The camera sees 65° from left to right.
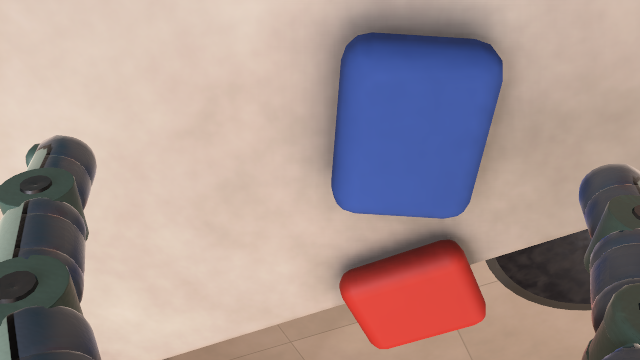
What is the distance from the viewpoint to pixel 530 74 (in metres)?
0.19

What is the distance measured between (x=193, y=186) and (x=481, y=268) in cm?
132.0

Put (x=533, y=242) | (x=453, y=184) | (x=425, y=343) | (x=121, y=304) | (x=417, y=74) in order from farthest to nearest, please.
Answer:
1. (x=425, y=343)
2. (x=121, y=304)
3. (x=533, y=242)
4. (x=453, y=184)
5. (x=417, y=74)

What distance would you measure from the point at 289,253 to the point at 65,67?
122 millimetres

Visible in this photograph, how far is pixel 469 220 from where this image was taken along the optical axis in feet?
0.74

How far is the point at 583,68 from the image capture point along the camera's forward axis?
0.18m

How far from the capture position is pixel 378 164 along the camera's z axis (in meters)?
0.18

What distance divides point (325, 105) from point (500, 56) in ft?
0.22

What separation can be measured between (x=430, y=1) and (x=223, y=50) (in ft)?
0.25

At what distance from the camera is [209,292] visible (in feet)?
0.84

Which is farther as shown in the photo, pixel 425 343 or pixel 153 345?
pixel 425 343

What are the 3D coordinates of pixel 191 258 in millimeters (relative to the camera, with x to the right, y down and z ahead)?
(-62, 38, 242)

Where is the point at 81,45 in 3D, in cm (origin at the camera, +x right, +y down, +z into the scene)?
(-8.8, -4.9, 18.6)

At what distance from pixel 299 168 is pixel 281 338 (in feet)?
4.87

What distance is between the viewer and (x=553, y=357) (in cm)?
161.5

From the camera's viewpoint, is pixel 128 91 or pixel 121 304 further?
pixel 121 304

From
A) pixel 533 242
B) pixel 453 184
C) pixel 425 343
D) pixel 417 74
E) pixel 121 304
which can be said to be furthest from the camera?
pixel 425 343

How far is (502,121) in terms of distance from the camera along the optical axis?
0.648ft

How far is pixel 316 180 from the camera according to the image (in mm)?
215

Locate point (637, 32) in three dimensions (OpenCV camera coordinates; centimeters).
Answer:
(11.1, -5.2, 17.7)

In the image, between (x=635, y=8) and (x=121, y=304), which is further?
(x=121, y=304)

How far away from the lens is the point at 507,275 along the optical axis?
1.43 meters

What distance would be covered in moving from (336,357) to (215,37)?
159.7cm
